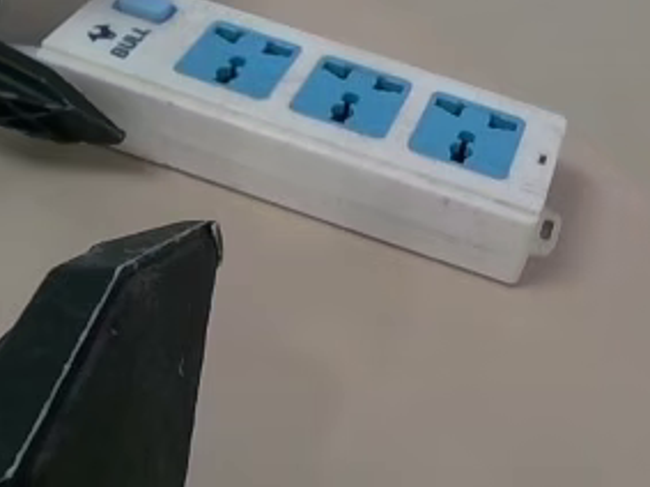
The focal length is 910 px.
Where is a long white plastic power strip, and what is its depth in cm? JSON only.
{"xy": [432, 166], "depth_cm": 29.7}
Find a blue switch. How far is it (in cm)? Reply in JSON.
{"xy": [143, 5], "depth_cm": 32.2}
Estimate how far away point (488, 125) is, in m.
0.32
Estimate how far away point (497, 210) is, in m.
0.29
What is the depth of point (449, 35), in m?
0.41
